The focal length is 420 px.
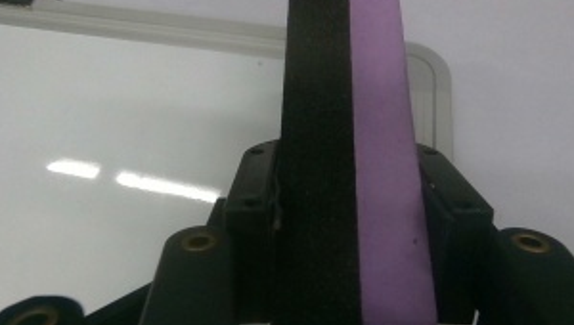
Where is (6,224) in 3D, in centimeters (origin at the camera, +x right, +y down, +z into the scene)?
(-9.8, 2.2, 14.7)

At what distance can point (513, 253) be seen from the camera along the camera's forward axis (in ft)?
0.207

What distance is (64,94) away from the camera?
6.81 inches

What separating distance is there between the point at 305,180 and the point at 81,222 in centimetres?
10.3

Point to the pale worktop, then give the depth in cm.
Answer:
[563, 69], 18.8 cm

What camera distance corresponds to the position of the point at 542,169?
164 millimetres

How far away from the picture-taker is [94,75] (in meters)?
0.177

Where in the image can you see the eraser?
[356,163]

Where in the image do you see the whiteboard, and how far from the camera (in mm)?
(85, 213), 149 mm

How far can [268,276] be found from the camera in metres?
0.069

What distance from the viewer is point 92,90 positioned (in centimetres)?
17.3

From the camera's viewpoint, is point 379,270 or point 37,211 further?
point 37,211

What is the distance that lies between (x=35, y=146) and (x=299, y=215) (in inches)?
5.21

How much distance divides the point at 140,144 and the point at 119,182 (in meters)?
0.017

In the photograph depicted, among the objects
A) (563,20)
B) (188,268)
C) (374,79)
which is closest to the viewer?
(188,268)

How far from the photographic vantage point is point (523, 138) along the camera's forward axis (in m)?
0.171

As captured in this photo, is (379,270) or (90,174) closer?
(379,270)

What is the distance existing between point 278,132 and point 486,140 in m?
0.087

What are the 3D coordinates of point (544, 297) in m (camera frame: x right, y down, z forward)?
(0.034, 0.018, 0.054)

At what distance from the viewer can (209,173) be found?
0.155 m
